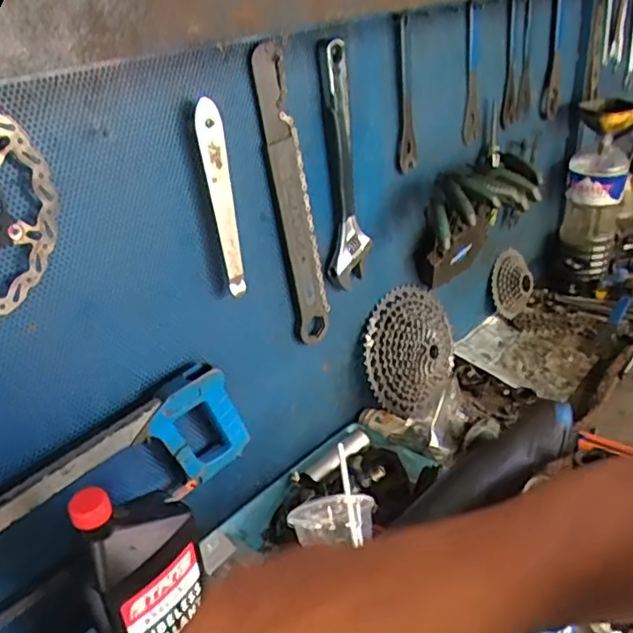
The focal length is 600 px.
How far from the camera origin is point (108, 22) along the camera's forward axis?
26.7 centimetres

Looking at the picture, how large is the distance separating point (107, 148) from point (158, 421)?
25.8cm

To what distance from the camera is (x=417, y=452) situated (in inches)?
31.67

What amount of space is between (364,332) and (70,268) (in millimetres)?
425

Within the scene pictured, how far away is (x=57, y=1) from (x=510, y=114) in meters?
0.832

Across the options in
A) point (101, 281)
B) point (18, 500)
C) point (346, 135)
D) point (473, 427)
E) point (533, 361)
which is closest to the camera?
point (18, 500)

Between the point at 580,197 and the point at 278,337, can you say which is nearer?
the point at 278,337

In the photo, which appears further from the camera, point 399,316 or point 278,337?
point 399,316

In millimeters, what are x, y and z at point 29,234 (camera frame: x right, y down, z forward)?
(-222, -64, 467)

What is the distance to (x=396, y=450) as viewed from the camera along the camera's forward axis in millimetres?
827

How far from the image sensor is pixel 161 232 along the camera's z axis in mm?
576

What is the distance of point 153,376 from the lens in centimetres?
61.7

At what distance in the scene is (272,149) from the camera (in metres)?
0.633

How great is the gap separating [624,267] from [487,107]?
1.770ft

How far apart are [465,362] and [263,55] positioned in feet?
1.943

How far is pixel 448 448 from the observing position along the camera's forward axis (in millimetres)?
805

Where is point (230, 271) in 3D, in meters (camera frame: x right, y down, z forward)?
(-0.088, -0.046, 0.622)

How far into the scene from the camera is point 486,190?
31.33 inches

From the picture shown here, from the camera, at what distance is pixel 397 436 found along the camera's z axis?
81.6 cm

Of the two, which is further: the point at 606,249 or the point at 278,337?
the point at 606,249

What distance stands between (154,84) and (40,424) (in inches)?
12.40

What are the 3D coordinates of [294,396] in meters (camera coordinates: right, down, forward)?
(-0.029, 0.107, 0.807)

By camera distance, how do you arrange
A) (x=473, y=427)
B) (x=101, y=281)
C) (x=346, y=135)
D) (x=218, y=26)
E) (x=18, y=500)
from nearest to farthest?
(x=218, y=26) < (x=18, y=500) < (x=101, y=281) < (x=346, y=135) < (x=473, y=427)
